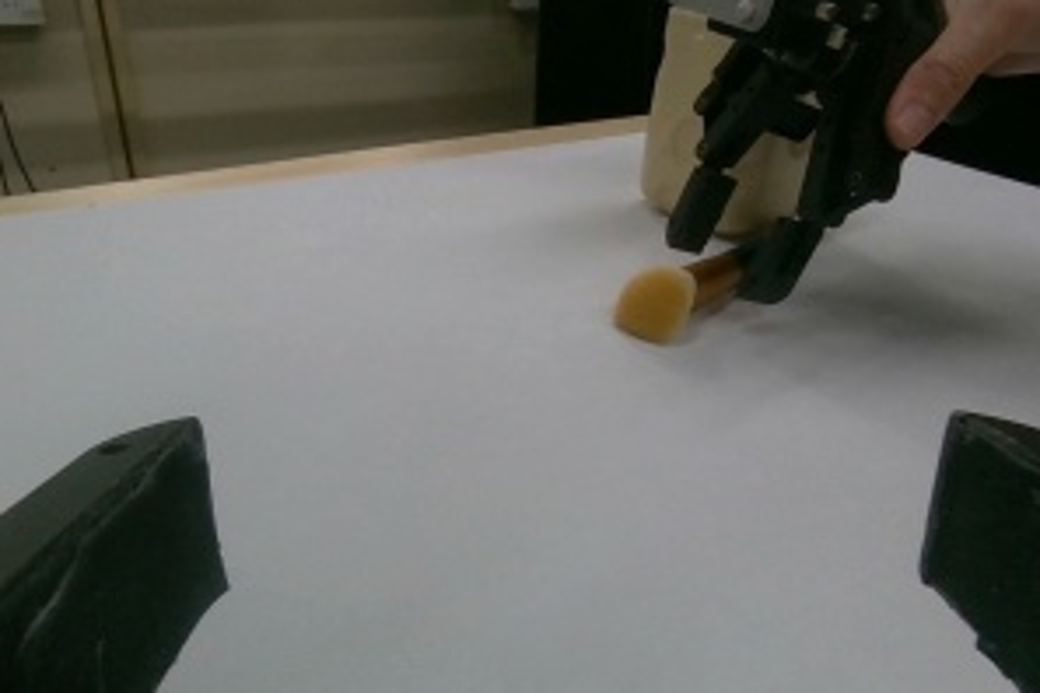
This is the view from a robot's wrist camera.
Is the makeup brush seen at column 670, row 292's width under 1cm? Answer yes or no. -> no
